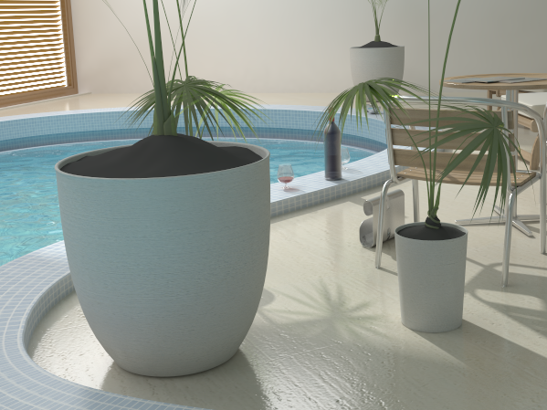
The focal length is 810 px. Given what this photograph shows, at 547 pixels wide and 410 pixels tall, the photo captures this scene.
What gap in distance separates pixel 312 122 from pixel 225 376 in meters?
6.06

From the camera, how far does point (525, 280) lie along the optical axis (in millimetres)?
3203

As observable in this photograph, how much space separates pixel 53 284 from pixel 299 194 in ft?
5.60

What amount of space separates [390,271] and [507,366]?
0.97 m

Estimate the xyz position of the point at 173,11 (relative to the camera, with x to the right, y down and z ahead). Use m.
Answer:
(-1.42, -2.75, 11.40)

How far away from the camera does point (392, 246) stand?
12.3 ft

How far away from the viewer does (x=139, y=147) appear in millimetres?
2476

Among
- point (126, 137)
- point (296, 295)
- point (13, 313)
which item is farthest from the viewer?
point (126, 137)

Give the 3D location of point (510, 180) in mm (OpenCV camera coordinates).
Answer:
(978, -102, 3318)

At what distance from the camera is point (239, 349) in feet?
8.79

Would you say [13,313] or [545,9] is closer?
[13,313]

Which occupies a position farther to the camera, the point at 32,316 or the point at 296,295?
the point at 296,295

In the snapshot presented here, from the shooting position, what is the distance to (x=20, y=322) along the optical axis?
2.78 m

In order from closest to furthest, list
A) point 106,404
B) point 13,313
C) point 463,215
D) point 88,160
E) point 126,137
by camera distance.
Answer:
point 106,404 → point 88,160 → point 13,313 → point 463,215 → point 126,137

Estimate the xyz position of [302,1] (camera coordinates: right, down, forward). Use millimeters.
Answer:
(391, -2730, 10713)

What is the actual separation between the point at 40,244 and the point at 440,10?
22.3 ft

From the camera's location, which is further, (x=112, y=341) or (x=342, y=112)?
(x=342, y=112)

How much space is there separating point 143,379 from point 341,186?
8.08 feet

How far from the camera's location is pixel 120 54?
11858mm

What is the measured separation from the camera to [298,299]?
10.2 feet

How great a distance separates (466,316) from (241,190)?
3.39 ft

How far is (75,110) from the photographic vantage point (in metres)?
9.17

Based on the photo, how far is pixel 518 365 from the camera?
2.47 meters
